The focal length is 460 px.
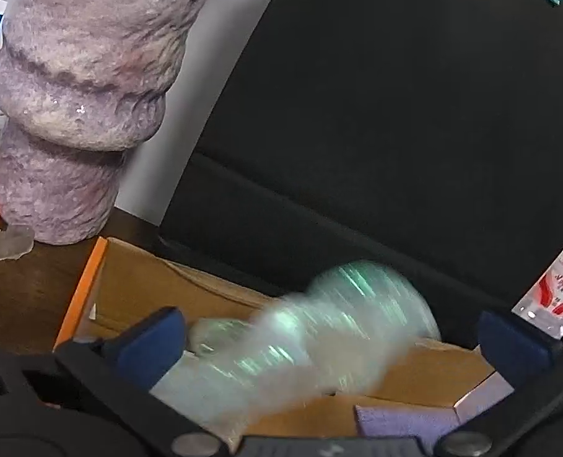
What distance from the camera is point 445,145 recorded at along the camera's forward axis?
253 millimetres

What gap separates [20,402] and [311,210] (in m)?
0.223

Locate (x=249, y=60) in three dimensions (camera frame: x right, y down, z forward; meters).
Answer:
(-0.018, -0.089, 0.234)

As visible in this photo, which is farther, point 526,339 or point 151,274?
point 151,274

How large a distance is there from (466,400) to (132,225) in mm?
329

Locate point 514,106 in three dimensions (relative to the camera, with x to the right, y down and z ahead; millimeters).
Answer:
(135, -71, 239)

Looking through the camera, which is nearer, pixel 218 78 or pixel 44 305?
pixel 44 305

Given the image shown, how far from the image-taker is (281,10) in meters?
0.221

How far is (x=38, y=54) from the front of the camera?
226 millimetres

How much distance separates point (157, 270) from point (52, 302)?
8.8 cm

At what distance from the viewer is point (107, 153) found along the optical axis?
302mm

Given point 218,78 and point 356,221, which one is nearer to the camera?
point 356,221

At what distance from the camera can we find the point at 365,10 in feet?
0.720

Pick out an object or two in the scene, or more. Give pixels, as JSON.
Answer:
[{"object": "crumpled iridescent clear plastic wrap", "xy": [313, 351]}]

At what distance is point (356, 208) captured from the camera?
0.903 feet

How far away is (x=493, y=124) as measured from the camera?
24.5cm

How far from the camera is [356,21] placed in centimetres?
22.2

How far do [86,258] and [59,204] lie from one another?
0.049m
